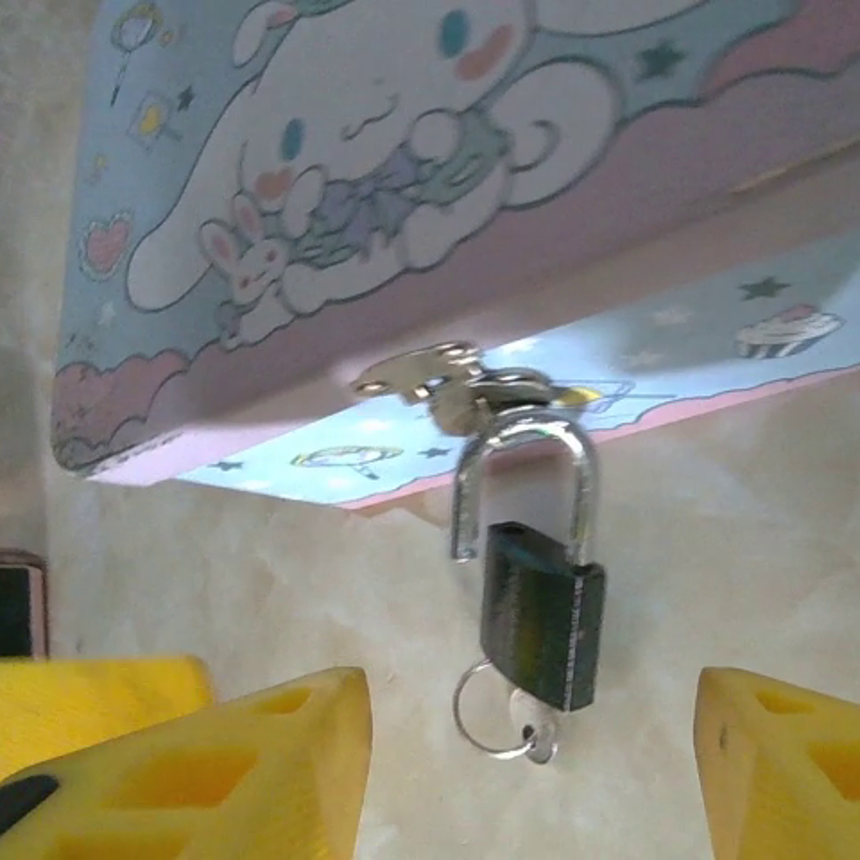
Operator: What is the lateral distance, with direction, from the gripper tips to the padlock at (541, 615)?
Robot: right by 0.2 cm
Operator: how far is the padlock at (541, 615) in front of gripper along the direction its pointing
(A) 14.9 cm
(B) 3.9 cm
(C) 7.6 cm
Robot: B
Operator: In its own camera frame, must the tool tip rise or drop to point straight at the key at (533, 731)?
(A) up
(B) down
Robot: B
Operator: What is the forward (approach-axis) distance from the jaw tips to the key at (533, 731)?
(A) 4.2 cm
(B) 7.7 cm
Robot: A
